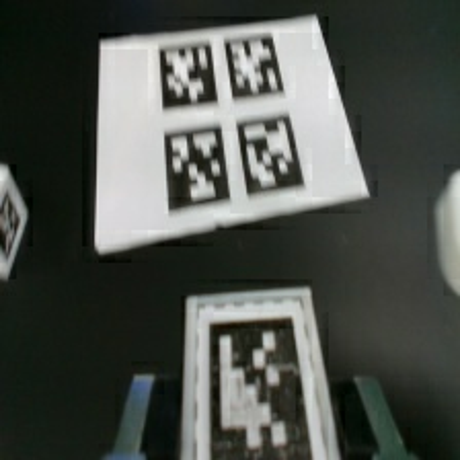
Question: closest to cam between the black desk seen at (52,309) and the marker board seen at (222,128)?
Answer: the black desk

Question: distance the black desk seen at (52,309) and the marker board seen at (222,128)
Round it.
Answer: ~15 cm

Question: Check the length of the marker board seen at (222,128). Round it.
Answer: ~21 cm

